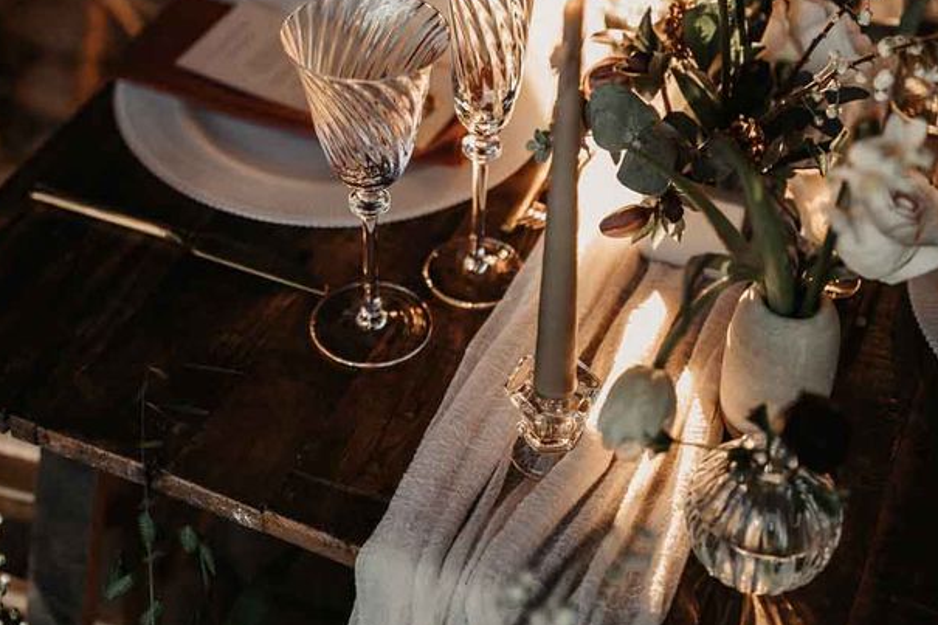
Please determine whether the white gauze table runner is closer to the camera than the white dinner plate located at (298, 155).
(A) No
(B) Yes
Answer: B
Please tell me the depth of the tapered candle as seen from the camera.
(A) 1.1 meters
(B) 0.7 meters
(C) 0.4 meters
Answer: A
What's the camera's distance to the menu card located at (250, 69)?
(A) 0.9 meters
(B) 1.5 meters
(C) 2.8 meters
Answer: B
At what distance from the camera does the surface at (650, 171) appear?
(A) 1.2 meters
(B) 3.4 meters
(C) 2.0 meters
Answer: A
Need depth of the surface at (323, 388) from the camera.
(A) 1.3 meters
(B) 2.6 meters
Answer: A
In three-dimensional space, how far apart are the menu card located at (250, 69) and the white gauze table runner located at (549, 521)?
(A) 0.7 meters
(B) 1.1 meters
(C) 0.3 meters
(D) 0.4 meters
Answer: D
